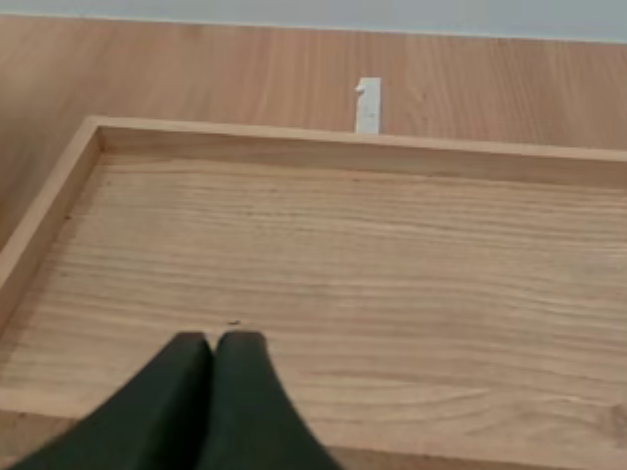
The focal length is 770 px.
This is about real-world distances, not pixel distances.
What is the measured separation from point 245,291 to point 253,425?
0.670ft

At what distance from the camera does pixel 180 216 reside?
324mm

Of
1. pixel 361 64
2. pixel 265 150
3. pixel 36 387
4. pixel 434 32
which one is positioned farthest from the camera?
pixel 434 32

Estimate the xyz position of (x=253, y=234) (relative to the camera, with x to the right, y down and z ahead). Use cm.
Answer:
(-2.4, -0.1, 31.6)

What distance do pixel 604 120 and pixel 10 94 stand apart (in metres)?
0.32

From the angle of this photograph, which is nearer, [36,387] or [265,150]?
[36,387]

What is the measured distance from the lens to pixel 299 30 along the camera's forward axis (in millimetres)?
471

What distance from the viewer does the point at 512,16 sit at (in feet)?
1.50

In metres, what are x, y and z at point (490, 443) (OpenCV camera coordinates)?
(0.051, 0.059, 0.228)

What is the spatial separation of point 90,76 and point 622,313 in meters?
0.30

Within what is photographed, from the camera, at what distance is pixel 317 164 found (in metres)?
0.35

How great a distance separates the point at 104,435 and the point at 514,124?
0.35m

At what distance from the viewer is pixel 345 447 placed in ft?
0.75

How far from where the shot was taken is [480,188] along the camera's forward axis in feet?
1.11

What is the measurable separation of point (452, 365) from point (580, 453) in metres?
0.05

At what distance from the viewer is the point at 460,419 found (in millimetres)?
252

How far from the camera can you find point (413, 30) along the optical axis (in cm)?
47.0

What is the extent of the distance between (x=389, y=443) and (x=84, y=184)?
0.600 feet

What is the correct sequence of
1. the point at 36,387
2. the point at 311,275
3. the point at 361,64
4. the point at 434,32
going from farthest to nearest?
the point at 434,32 > the point at 361,64 > the point at 311,275 > the point at 36,387

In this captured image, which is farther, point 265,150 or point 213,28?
point 213,28

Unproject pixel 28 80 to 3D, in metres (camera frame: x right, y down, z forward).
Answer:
(-0.160, -0.087, 0.424)

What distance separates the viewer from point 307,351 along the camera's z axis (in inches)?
10.66
